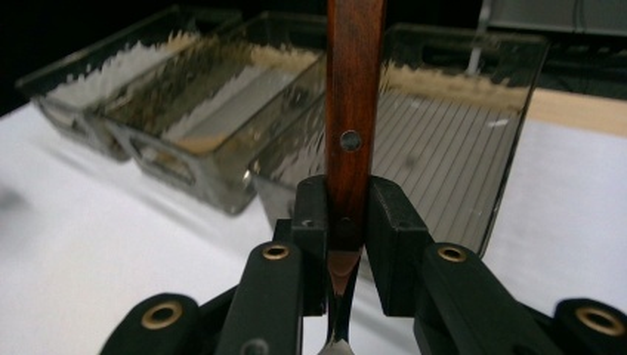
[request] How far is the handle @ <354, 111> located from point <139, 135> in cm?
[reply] 25.8cm
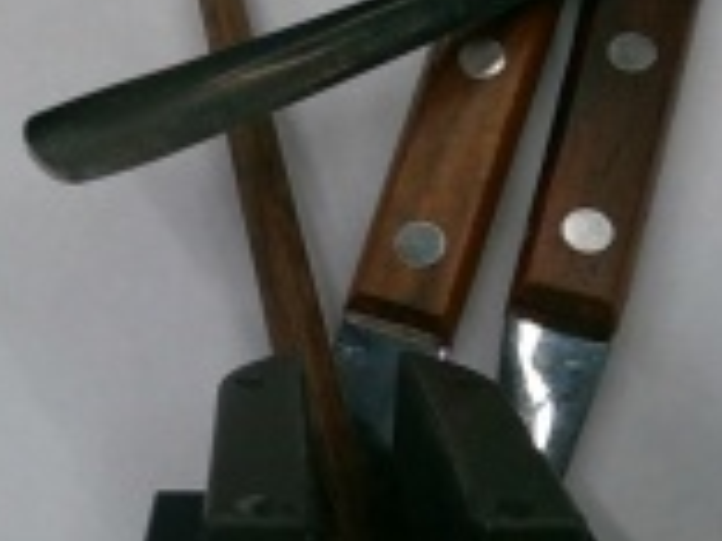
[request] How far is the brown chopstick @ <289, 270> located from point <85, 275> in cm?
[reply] 2.6cm
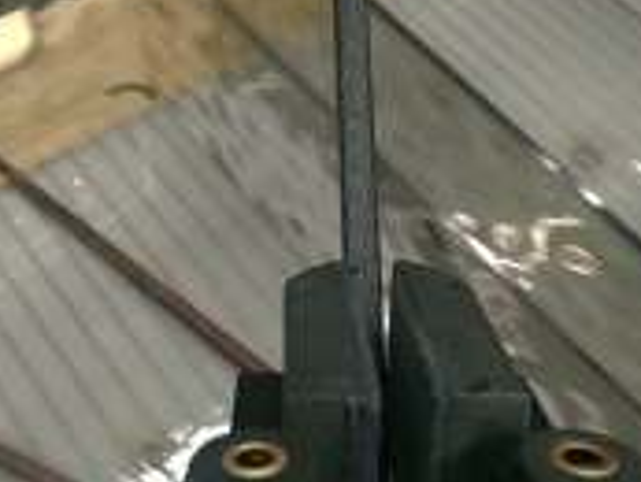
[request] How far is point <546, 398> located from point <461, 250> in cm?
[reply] 3.9cm
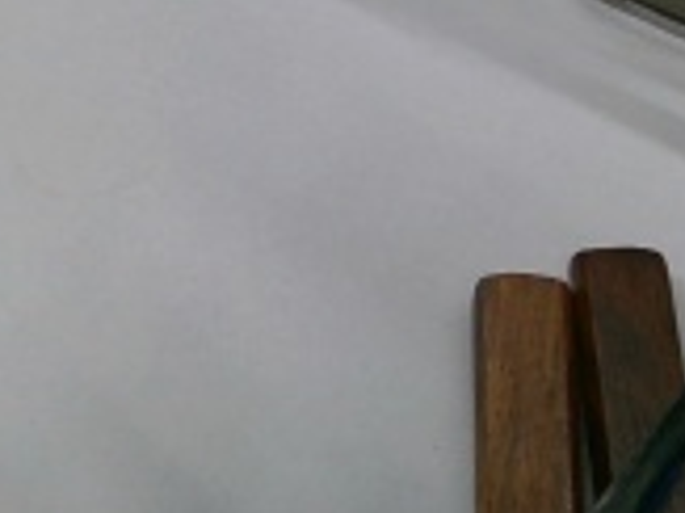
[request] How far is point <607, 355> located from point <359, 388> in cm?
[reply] 4.0cm
